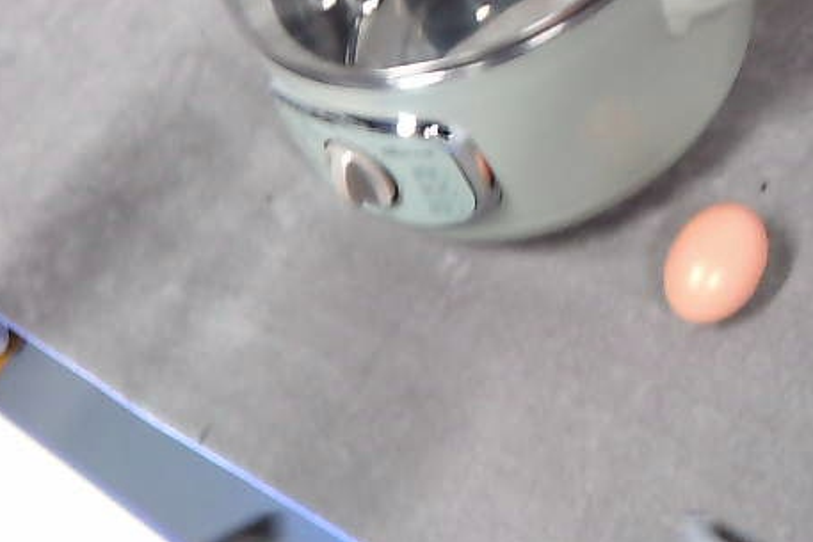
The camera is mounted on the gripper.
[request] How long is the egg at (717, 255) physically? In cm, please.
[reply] 5.9 centimetres.
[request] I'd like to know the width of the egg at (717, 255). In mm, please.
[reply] 42 millimetres.
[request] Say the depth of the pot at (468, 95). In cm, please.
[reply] 32.3 centimetres.
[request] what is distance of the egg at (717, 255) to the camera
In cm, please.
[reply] 36.0 centimetres.
